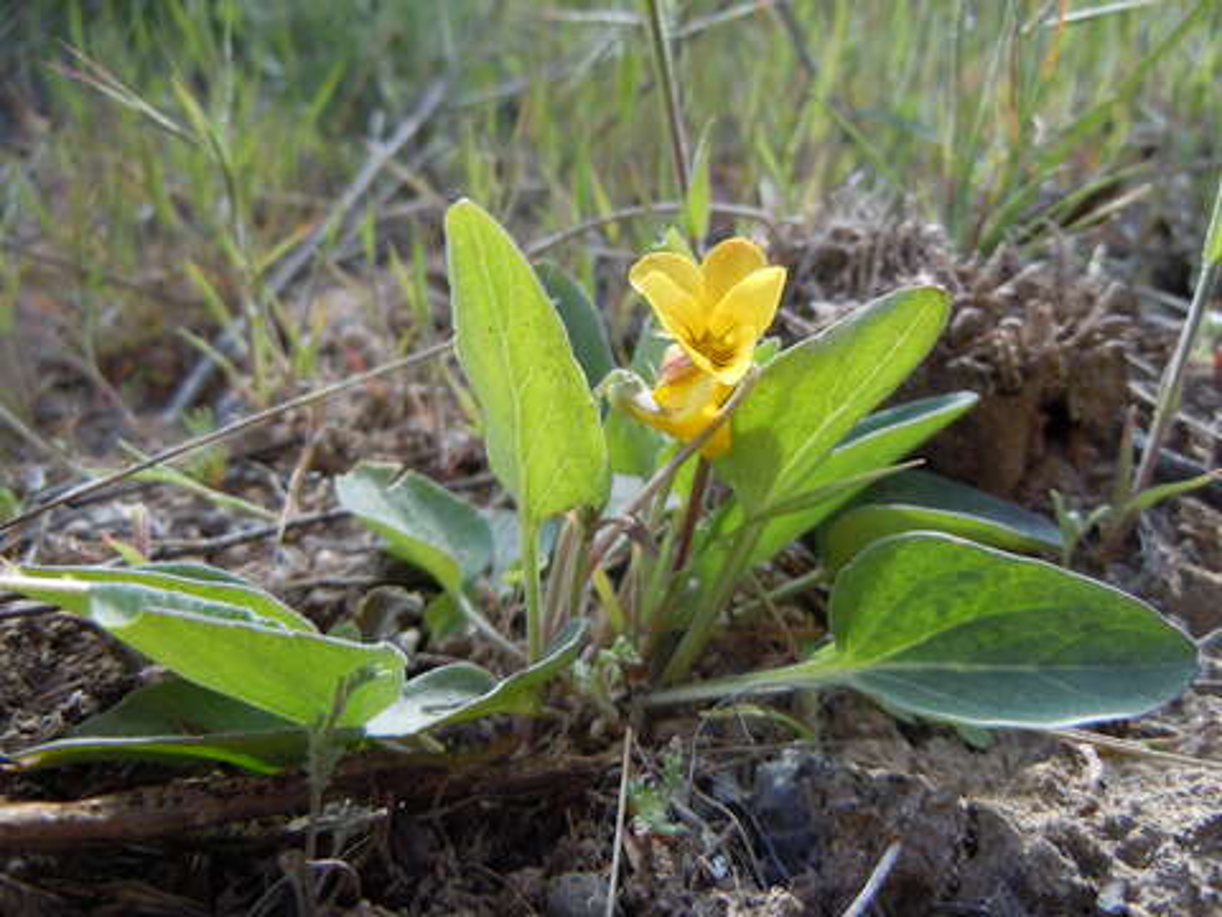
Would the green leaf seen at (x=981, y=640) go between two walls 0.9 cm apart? Nope.
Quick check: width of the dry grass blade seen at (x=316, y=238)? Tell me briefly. Just about 0.3 cm.
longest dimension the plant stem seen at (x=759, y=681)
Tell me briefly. Probably 2.8 cm.
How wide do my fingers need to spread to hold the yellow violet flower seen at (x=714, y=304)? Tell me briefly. The yellow violet flower seen at (x=714, y=304): about 1.7 cm.
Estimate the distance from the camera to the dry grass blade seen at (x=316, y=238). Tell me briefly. 36.7 cm or so.
